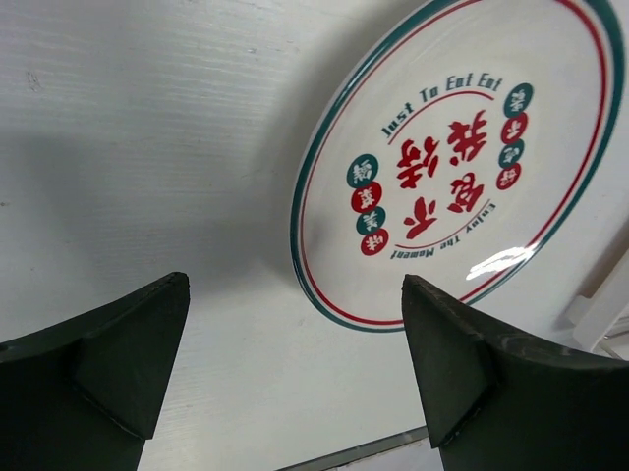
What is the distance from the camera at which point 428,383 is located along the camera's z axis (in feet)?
0.383

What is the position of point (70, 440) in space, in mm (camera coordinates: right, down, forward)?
(-48, 41, 78)

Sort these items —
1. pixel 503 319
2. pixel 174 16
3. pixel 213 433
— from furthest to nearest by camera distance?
pixel 503 319 > pixel 213 433 > pixel 174 16

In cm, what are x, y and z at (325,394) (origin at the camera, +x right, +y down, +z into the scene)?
(1.6, 12.9, 31.9)

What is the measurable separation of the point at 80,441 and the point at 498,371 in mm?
87

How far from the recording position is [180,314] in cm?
14.1

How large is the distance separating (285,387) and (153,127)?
0.213 meters

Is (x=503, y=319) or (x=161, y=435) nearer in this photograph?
(x=161, y=435)

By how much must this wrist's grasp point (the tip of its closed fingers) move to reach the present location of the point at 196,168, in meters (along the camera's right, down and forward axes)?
(-0.044, -0.048, 0.021)

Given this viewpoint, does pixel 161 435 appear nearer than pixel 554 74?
No

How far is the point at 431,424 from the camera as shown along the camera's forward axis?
113mm

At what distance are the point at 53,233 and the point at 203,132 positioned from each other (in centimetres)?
7.7

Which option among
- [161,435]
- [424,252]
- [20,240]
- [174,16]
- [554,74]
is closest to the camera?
[174,16]

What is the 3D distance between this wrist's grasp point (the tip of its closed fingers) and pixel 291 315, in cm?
10.3

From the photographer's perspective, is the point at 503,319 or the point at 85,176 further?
the point at 503,319

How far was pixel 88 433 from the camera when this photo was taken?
83mm

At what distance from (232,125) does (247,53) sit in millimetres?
29

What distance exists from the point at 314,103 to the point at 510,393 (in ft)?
0.464

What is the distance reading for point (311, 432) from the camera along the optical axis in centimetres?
34.7

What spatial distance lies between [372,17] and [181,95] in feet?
0.283

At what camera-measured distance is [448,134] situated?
19.2 centimetres

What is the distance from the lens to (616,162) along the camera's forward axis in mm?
282

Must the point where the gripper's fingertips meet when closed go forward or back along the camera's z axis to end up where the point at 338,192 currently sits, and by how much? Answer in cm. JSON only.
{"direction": "forward", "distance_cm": 4.1}

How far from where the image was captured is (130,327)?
0.333 feet

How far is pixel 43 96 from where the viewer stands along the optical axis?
0.135m

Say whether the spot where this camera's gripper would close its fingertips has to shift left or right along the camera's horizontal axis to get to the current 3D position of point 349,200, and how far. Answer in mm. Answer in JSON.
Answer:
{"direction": "right", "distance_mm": 27}

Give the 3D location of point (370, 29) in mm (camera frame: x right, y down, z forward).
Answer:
(27, -89, 163)
